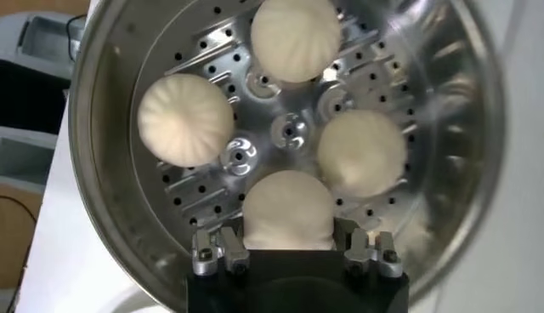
Prompt: Does the others stretch wider than 4.4 cm?
Response: yep

Prompt: I'd like the distance from the camera to the others. (Unit: cm) Reply in plain English.
Response: Close to 20.8 cm.

